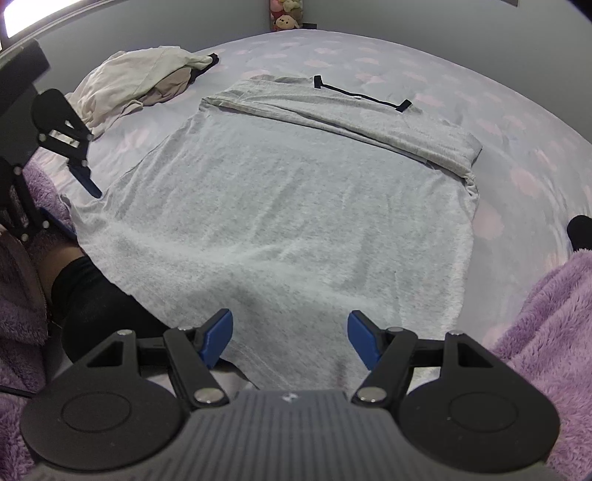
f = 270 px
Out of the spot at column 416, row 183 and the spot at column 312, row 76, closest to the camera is the spot at column 416, row 183.
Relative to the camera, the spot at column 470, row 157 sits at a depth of 32.0 cm.
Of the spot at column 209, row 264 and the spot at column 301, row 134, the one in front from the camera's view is the spot at column 209, row 264.
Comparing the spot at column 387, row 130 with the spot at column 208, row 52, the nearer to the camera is the spot at column 387, row 130.
